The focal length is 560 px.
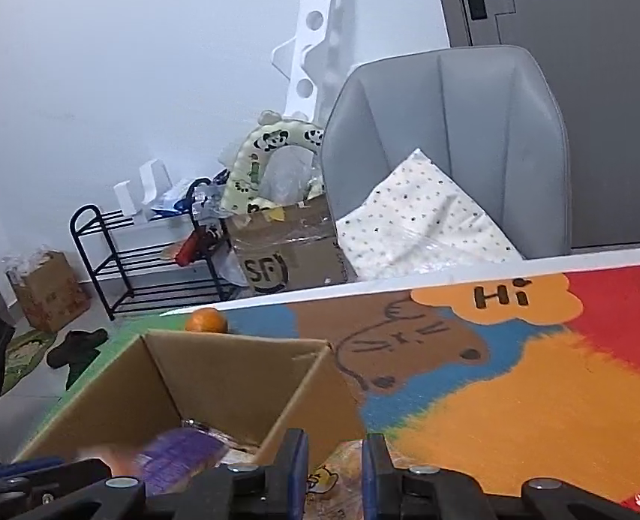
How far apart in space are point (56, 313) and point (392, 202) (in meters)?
2.018

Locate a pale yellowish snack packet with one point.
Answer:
(332, 494)

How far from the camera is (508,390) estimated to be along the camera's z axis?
1.271 ft

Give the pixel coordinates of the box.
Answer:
[241,371]

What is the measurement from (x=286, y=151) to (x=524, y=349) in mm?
1402

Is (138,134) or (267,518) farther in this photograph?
(138,134)

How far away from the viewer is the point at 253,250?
6.260 ft

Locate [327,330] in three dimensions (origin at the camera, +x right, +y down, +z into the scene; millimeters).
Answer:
(7, 66, 528)

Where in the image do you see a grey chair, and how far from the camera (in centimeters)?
(444, 153), 106.5 centimeters

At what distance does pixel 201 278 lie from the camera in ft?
7.596

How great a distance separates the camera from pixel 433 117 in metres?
1.057

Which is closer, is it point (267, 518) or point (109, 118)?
point (267, 518)

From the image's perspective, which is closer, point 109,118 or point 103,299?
point 109,118

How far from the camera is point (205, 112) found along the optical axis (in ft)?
6.795

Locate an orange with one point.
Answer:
(208,322)

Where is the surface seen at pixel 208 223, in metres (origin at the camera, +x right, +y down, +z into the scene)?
(-0.434, -0.144, 2.173)

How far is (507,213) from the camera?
1.015 m

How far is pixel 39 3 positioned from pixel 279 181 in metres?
1.367

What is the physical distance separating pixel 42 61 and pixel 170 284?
3.804ft

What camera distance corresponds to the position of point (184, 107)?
2081 millimetres

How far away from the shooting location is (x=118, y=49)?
202.7cm
